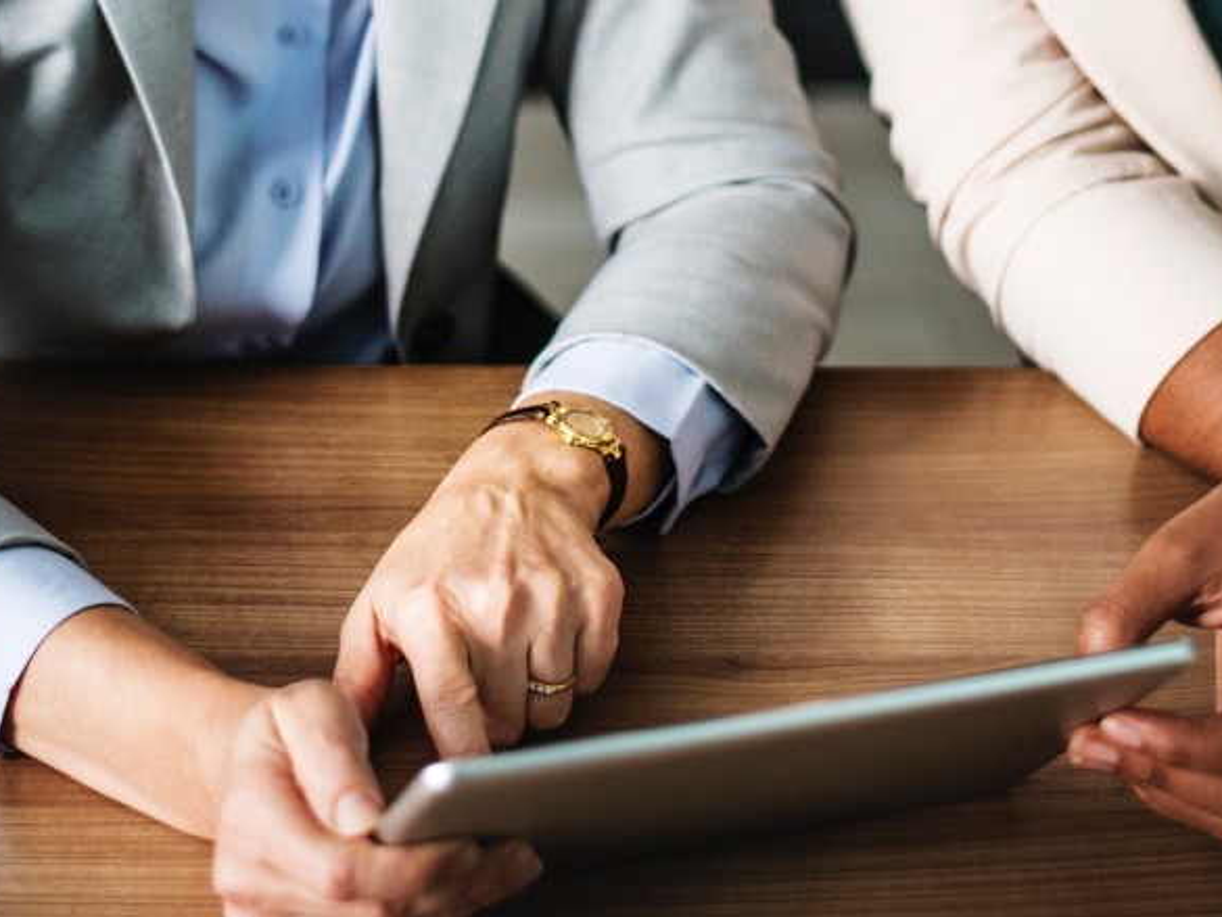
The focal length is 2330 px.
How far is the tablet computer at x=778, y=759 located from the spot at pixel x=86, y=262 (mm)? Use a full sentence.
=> A straight line from the tablet computer at x=778, y=759 to the spot at pixel x=86, y=262 would be 452 mm long.
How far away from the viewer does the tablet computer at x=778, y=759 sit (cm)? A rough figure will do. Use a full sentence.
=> Measured from the camera, the tablet computer at x=778, y=759 is 67 cm away.
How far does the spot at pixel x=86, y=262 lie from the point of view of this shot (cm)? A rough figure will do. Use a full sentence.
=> The camera is separated from the spot at pixel x=86, y=262 by 99 cm.
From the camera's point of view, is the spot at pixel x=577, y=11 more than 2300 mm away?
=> Nope
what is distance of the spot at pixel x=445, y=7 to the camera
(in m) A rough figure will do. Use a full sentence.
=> In this image, the depth of the spot at pixel x=445, y=7 is roughly 1.01 m.
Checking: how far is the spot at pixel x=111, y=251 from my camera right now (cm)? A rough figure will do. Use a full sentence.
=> The range from the camera to the spot at pixel x=111, y=251 is 99 cm.
